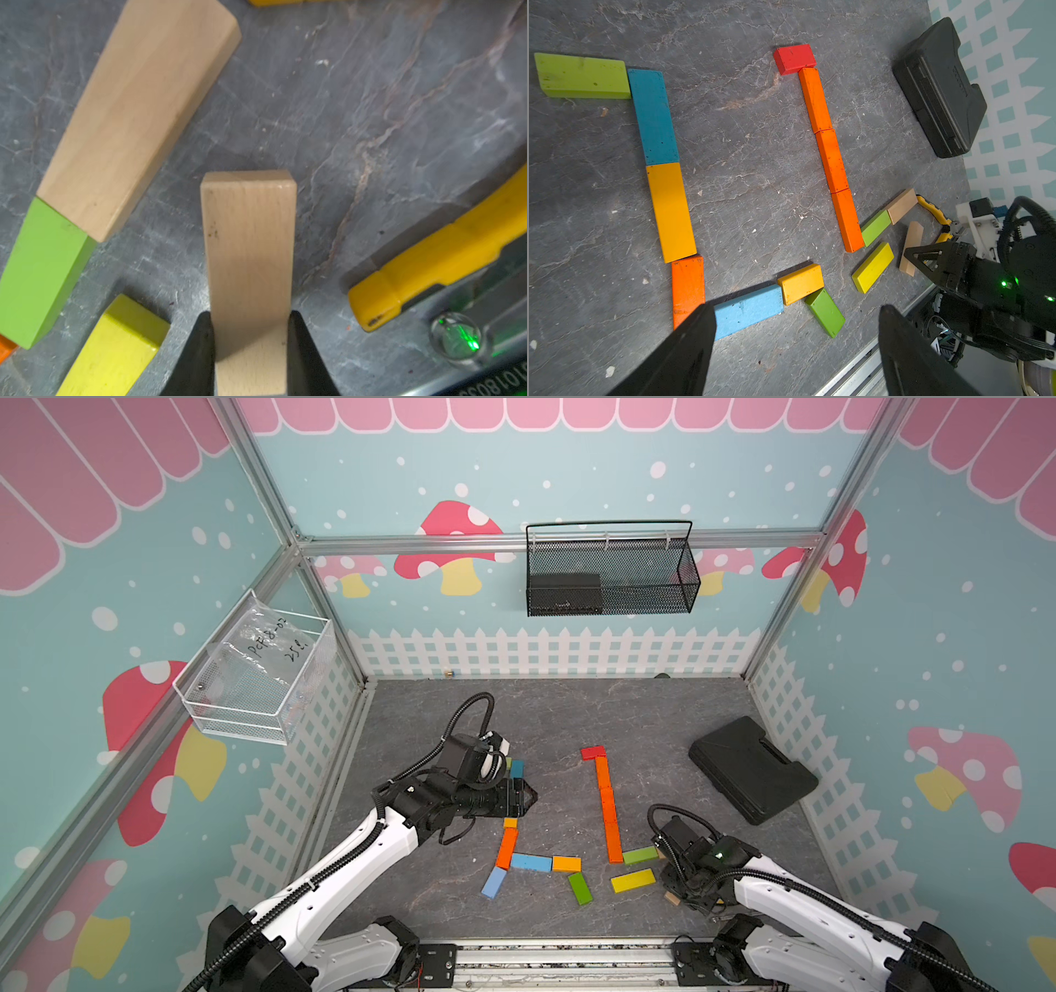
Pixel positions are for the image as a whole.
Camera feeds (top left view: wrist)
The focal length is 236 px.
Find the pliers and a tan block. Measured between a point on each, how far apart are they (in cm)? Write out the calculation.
Pliers: pixel (468, 226), depth: about 8.4 cm
Tan block: pixel (249, 266), depth: about 8.0 cm
Offset in the image plane: about 7.9 cm
Depth offset = 8.4 - 8.0 = 0.4 cm
Distance = sqrt(offset in the image plane^2 + depth offset^2) = sqrt(7.9^2 + 0.4^2) = 7.9 cm
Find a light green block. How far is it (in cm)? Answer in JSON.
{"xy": [37, 274], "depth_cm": 10.4}
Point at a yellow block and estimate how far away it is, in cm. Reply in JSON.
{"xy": [111, 357], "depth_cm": 11.1}
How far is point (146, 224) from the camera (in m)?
0.11
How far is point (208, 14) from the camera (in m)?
0.07
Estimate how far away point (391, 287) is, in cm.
8.9
